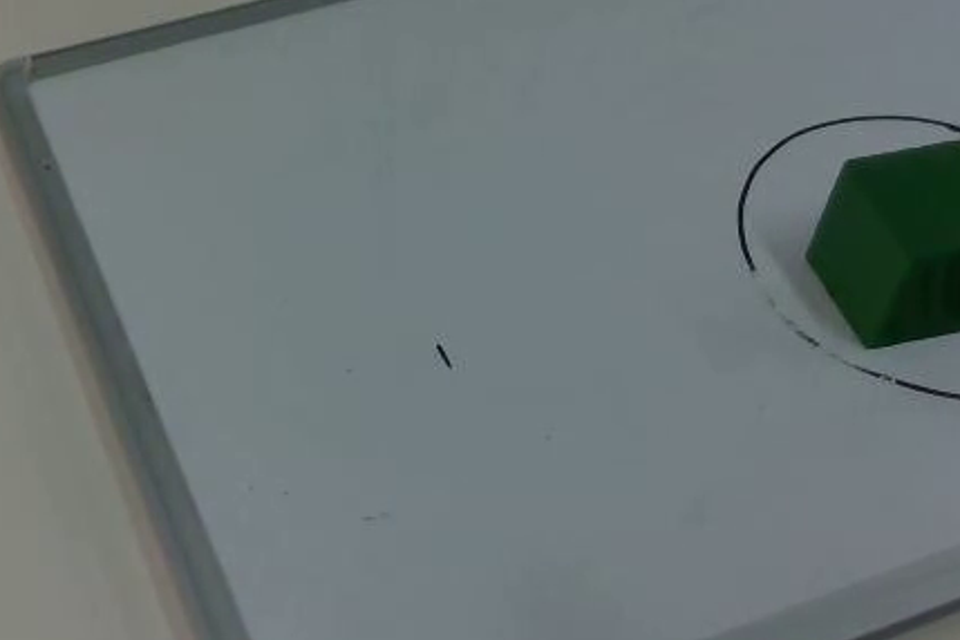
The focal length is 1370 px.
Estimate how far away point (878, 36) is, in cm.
63.0
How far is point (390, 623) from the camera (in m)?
0.44
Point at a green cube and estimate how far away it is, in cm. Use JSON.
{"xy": [914, 249], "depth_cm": 47.5}
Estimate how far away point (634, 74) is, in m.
0.62
